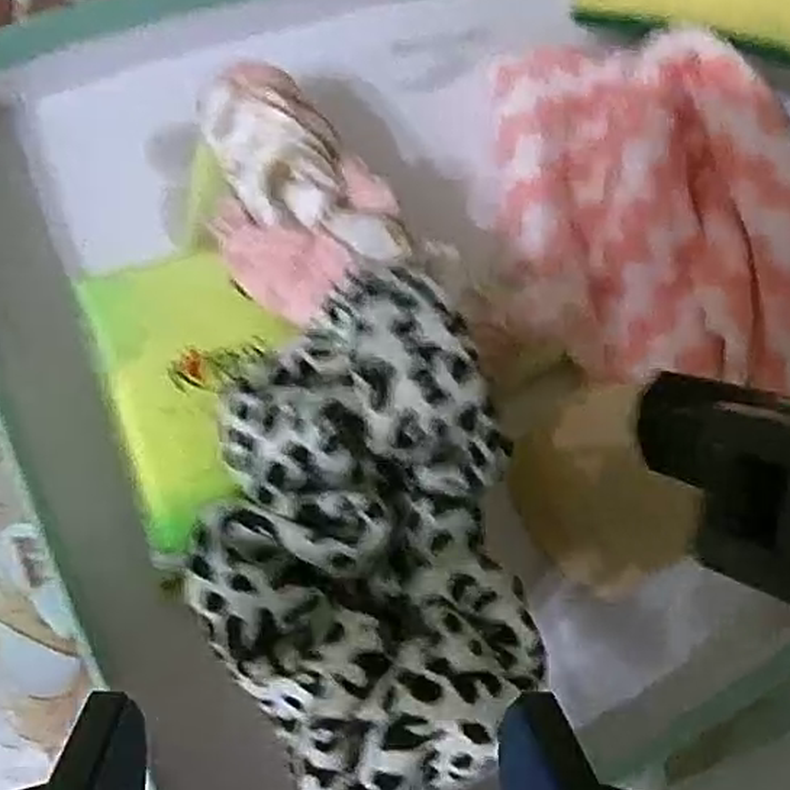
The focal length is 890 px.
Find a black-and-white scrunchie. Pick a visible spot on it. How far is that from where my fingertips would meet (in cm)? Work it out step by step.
Where the fingertips would meet: pixel (313, 719), depth ≈ 13.1 cm
Black-and-white scrunchie: pixel (355, 600), depth ≈ 15.4 cm
Ahead = object depth - fingertip depth = 15.4 - 13.1 = 2.3 cm
Right of the fingertips ≈ 0.7 cm
Down from the fingertips ≈ -1.5 cm
Distance = √(ahead² + right² + down²) = √(2.3² + 0.7² + (-1.5)²) = 2.8 cm
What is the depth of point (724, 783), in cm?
20.1
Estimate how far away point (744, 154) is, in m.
0.197
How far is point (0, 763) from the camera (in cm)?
18.5
